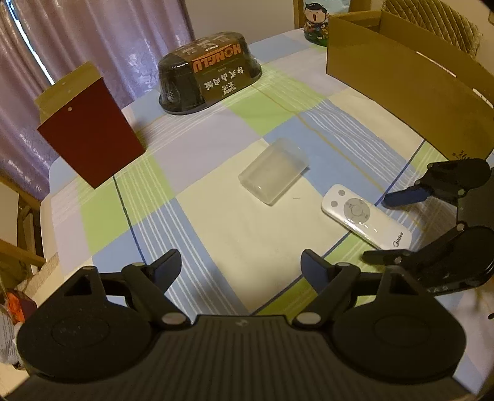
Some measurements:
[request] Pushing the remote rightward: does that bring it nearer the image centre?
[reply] no
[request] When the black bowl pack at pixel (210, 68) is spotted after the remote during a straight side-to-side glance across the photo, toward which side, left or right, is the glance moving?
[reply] left
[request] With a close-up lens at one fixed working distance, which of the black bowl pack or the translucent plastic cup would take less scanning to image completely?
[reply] the translucent plastic cup
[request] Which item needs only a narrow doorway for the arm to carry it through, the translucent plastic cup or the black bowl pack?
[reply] the translucent plastic cup
